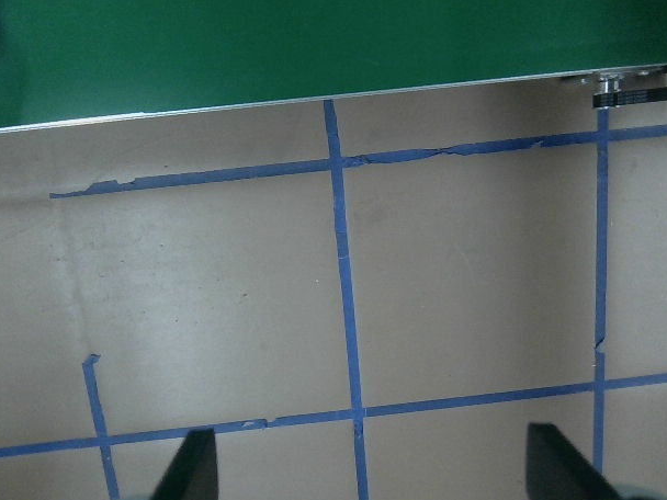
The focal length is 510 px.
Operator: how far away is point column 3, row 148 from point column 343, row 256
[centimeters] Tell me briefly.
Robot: That's roughly 30.8cm.
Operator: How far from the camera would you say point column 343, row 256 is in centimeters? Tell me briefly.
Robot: 46.6cm or so.
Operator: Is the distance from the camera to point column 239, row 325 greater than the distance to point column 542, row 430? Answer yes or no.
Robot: Yes.
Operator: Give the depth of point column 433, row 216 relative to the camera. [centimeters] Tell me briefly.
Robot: Estimated at 46.2cm.
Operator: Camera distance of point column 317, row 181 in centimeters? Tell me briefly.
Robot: Its depth is about 45.1cm.
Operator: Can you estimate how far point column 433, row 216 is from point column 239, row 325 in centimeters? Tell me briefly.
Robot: Best guess: 20.6cm.
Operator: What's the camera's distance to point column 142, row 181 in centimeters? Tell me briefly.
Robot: About 44.4cm.
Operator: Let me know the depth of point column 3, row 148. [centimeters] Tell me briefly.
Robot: Roughly 43.4cm.
